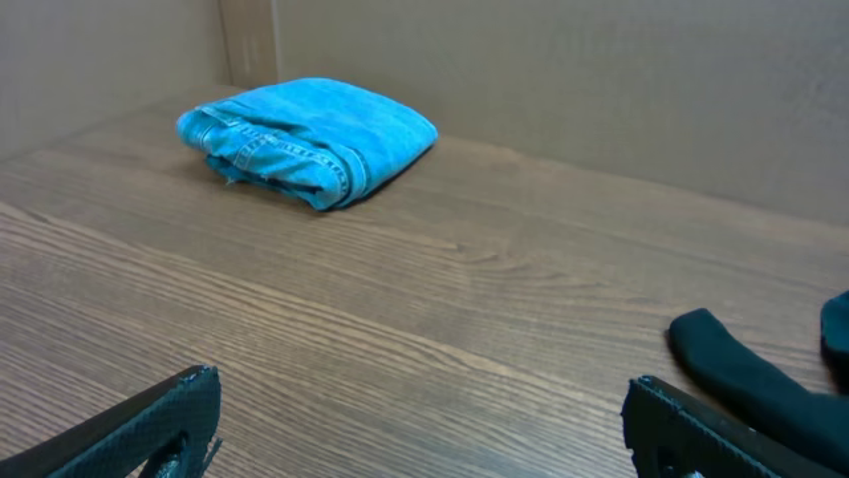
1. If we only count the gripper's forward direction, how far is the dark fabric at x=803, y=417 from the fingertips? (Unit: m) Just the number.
0.124
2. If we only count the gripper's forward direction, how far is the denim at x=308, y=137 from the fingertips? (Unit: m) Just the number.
0.358
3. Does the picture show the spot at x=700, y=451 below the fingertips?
yes
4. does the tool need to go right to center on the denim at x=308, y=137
no
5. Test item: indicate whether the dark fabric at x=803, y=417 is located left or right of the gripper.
right
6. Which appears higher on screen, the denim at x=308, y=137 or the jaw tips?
the denim at x=308, y=137
